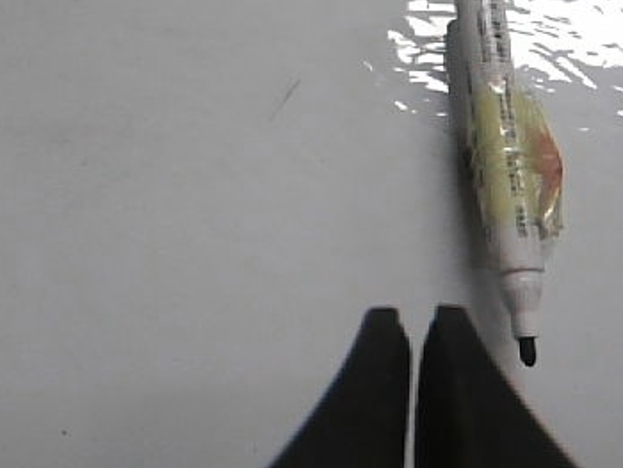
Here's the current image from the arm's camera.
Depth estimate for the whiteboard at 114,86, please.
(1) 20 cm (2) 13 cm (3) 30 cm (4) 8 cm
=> (3)
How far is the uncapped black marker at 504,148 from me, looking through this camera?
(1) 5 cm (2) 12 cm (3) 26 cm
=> (3)
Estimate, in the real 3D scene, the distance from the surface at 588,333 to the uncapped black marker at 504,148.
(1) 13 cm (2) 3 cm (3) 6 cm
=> (3)
